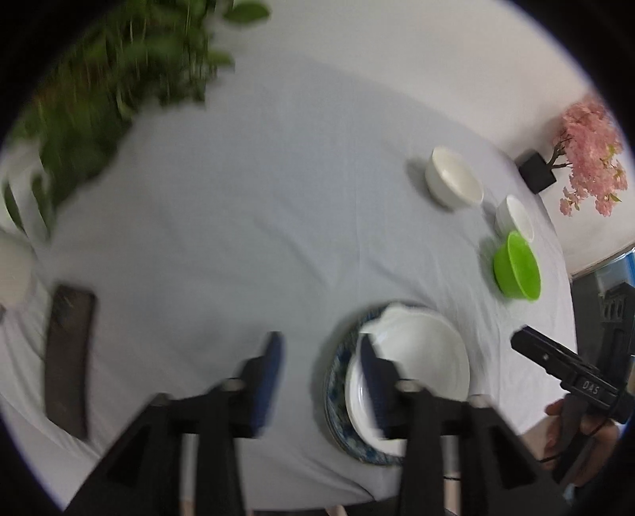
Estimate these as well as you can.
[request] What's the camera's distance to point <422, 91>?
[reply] ~47 cm.
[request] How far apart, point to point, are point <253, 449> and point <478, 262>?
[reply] ~39 cm.
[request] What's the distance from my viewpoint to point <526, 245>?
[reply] ~32 cm.
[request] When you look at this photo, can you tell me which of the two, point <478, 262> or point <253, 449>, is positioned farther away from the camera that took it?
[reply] Point <478, 262>.
